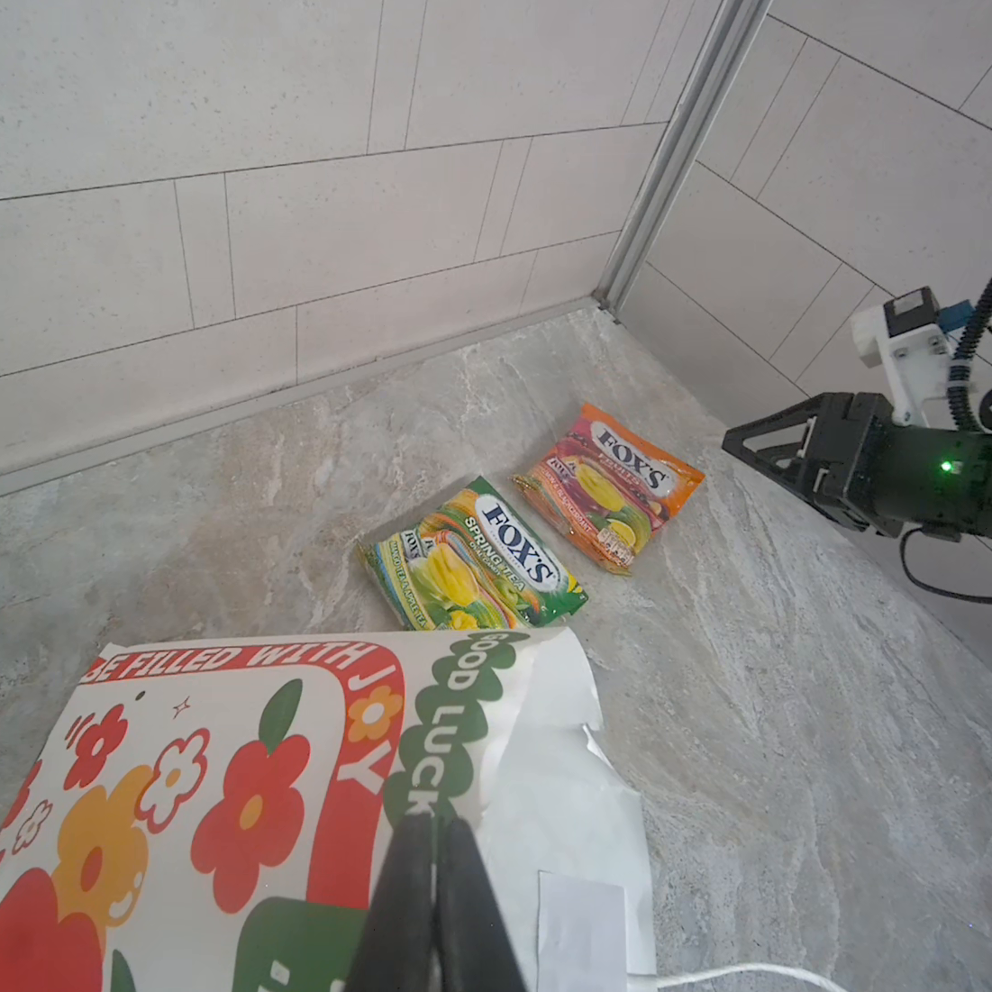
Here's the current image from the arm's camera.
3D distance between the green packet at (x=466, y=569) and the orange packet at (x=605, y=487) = 163 millimeters.
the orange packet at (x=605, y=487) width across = 117 millimeters.
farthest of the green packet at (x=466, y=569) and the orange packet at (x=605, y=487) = The orange packet.
